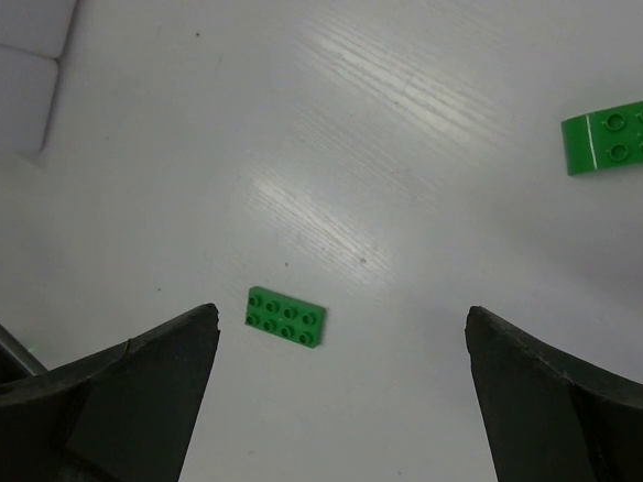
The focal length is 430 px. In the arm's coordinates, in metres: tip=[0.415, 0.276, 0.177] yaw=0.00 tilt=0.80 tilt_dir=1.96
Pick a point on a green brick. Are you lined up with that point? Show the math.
Green brick: at (627, 134)
Going straight down, the gripper lands at: (434, 256)
Error right in the picture: about 0.105 m
Error up in the picture: about 0.073 m
Picture right, in the arm's axes = (cos(yaw), sin(yaw)) = (cos(0.00), sin(0.00)) = (1.000, 0.000)
Picture up, in the arm's axes = (-sin(yaw), cos(yaw)) = (0.000, 1.000)
Move = error right * picture right + error up * picture up = 0.105 * (1.000, 0.000) + 0.073 * (0.000, 1.000) = (0.105, 0.073) m
New position = tip + move = (0.415, 0.276) + (0.105, 0.073) = (0.520, 0.349) m
Distance to move = sqrt(0.105^2 + 0.073^2) = 0.128 m
Lined up (within 0.02 m)? 0.128 >= 0.02, so no
